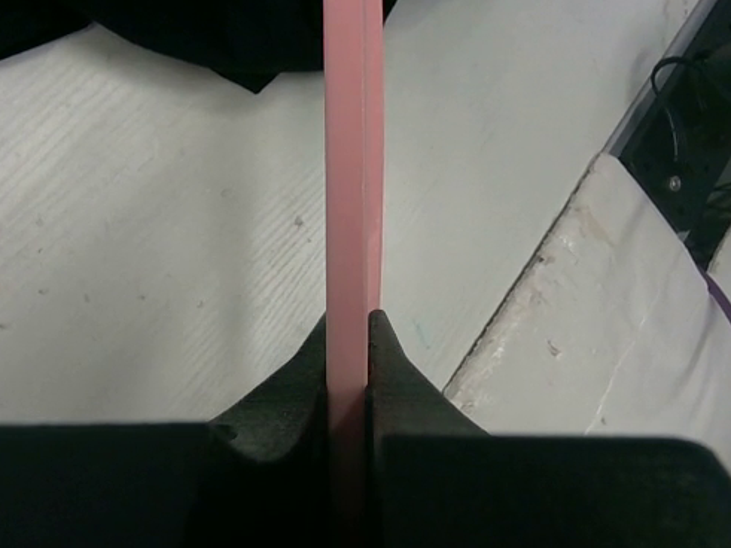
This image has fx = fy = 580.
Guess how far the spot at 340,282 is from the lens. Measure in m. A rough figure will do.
0.09
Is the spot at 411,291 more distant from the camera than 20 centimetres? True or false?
True.
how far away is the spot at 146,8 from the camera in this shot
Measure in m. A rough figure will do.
0.23
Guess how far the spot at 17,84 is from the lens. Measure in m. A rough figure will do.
0.23
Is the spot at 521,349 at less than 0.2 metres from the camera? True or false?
False.
